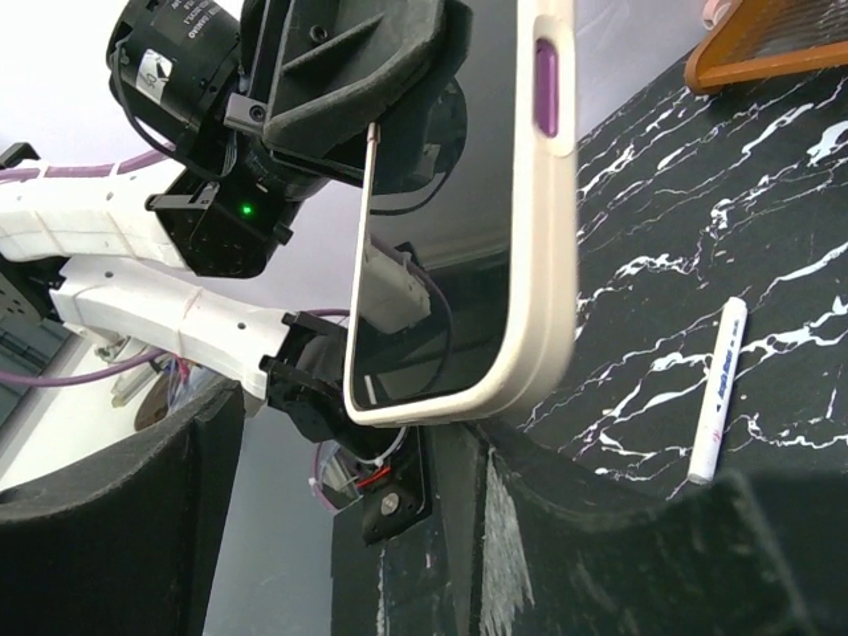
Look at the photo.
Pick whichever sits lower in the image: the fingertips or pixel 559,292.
the fingertips
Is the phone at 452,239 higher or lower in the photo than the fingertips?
higher
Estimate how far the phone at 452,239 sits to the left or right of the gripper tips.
right: 25 mm
